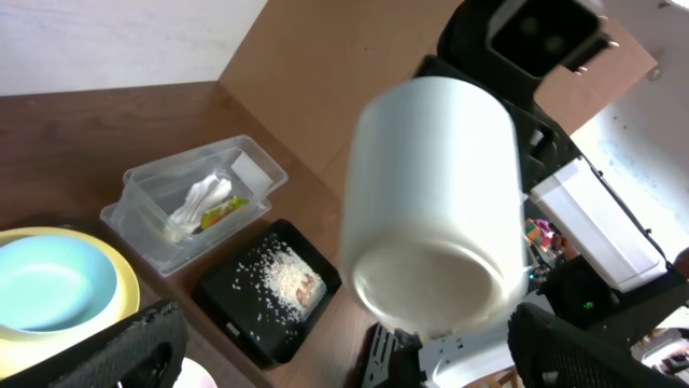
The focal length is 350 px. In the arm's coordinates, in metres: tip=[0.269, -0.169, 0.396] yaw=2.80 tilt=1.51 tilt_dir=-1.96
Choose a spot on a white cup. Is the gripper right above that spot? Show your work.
White cup: at (432, 243)
Spot straight below the gripper: below the image
Offset right in the image ≈ 0.018 m
Offset up in the image ≈ 0.024 m
Image right, in the arm's axes = (cos(yaw), sin(yaw)) = (cos(2.80), sin(2.80)) = (-0.942, 0.335)
Image up, in the arm's axes = (-sin(yaw), cos(yaw)) = (-0.335, -0.942)
Move = offset right · image right + offset up · image up = 0.018 · (-0.942, 0.335) + 0.024 · (-0.335, -0.942) = (-0.025, -0.017) m
New position = tip + move = (0.269, -0.169) + (-0.025, -0.017) = (0.244, -0.186) m
Distance to move = √((-0.025)² + (-0.017)²) = 0.030 m
Lined up (within 0.02 m)? 0.030 ≥ 0.02, so no
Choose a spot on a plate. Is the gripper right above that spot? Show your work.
Plate: at (23, 354)
Spot straight below the gripper: below the image
Offset right in the image ≈ -0.105 m
Offset up in the image ≈ 0.153 m
Image right, in the arm's axes = (cos(yaw), sin(yaw)) = (cos(2.80), sin(2.80)) = (-0.942, 0.335)
Image up, in the arm's axes = (-sin(yaw), cos(yaw)) = (-0.335, -0.942)
Move = offset right · image right + offset up · image up = -0.105 · (-0.942, 0.335) + 0.153 · (-0.335, -0.942) = (0.048, -0.179) m
New position = tip + move = (0.269, -0.169) + (0.048, -0.179) = (0.317, -0.348) m
Distance to move = √(0.048² + (-0.179)²) = 0.185 m
Lined up (within 0.02 m)? 0.185 ≥ 0.02, so no
